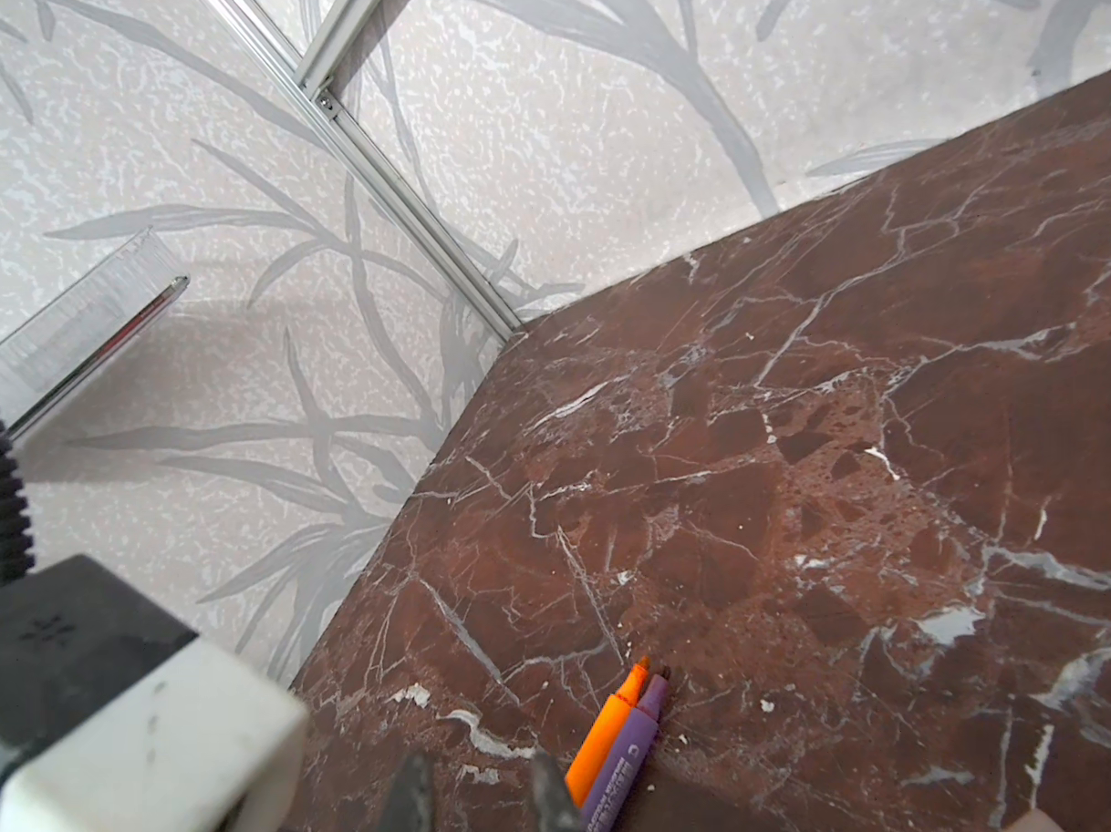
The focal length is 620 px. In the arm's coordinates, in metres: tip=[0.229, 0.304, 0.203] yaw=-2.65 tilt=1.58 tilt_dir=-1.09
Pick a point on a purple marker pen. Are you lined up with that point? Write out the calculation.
Purple marker pen: at (635, 738)
Spot straight below the gripper: (462, 782)
Offset right in the picture: about -0.053 m, after correcting for the viewing angle (in raw pixels, the point is right of the landing spot)
Offset up in the picture: about 0.142 m
Picture right, in the arm's axes = (cos(yaw), sin(yaw)) = (cos(-2.65), sin(-2.65)) = (-0.882, -0.472)
Picture up, in the arm's axes = (-sin(yaw), cos(yaw)) = (0.472, -0.882)
Move = offset right * picture right + offset up * picture up = -0.053 * (-0.882, -0.472) + 0.142 * (0.472, -0.882) = (0.114, -0.100) m
Goal = tip + move = (0.229, 0.304) + (0.114, -0.100) = (0.343, 0.204) m
Distance to move = sqrt(0.114^2 + (-0.100)^2) = 0.152 m
Lined up (within 0.02 m)? 0.152 >= 0.02, so no
